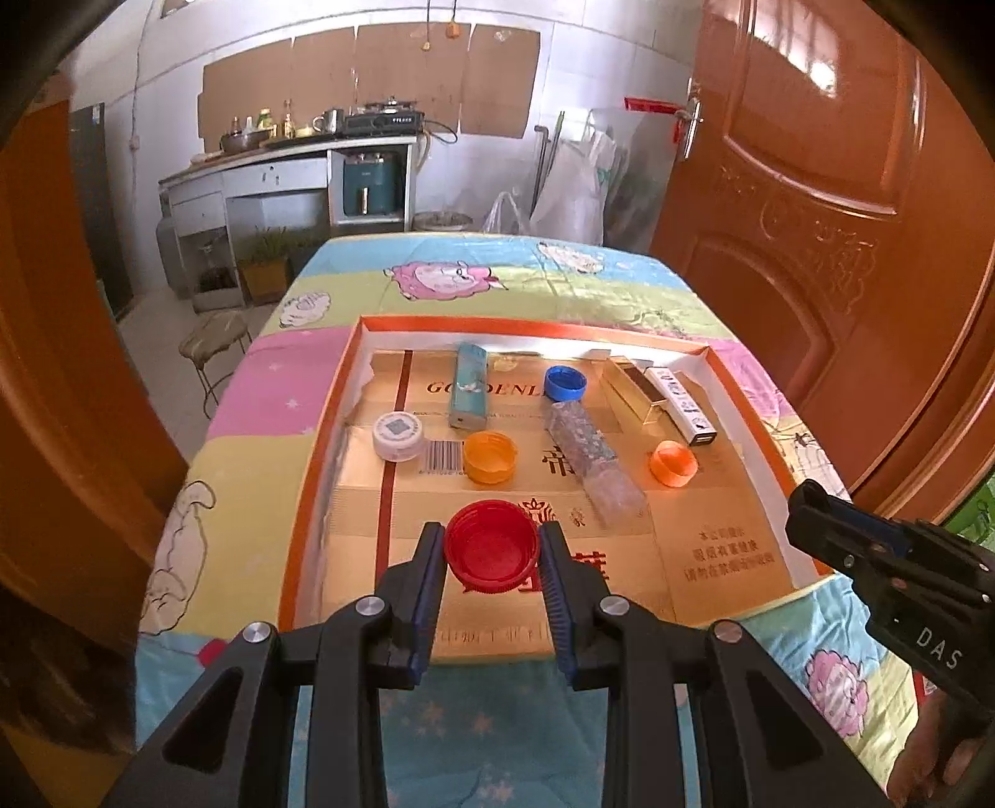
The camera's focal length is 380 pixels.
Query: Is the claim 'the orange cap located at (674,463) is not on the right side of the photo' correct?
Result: No.
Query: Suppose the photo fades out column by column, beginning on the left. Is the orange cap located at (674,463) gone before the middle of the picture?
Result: No.
